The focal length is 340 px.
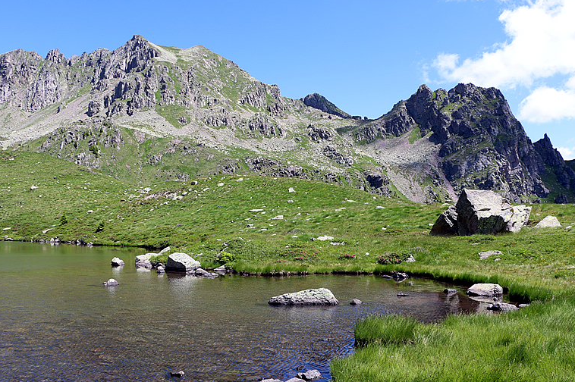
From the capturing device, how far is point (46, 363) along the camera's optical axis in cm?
1114

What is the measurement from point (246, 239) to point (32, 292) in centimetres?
2079

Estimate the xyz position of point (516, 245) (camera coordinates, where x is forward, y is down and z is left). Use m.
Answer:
(30.23, 4.83, -20.21)

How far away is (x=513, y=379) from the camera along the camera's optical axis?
8625 mm

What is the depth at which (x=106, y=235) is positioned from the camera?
196 ft

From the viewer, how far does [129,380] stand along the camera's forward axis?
1004 cm

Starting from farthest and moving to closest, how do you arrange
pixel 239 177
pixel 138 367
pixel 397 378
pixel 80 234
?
pixel 239 177 → pixel 80 234 → pixel 138 367 → pixel 397 378

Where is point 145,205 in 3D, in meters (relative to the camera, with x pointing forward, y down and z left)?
(72.76, 3.22, 30.17)

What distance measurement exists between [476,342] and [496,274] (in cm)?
1407

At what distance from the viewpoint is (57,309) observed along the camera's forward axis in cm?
1763

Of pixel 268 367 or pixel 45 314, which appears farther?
pixel 45 314

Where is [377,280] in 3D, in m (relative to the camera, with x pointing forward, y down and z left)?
(26.81, 7.02, -7.05)

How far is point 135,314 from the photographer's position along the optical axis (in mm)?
16684

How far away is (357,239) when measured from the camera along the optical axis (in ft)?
127

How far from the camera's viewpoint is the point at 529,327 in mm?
12362

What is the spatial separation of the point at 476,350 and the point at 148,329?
490 inches

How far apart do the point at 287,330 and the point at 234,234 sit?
31.3 metres

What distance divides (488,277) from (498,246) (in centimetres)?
948

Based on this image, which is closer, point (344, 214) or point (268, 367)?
point (268, 367)

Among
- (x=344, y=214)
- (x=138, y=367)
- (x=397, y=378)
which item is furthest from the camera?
(x=344, y=214)

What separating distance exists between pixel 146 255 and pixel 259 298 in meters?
20.0

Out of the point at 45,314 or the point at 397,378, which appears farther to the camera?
the point at 45,314

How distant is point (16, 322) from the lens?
15.4 metres
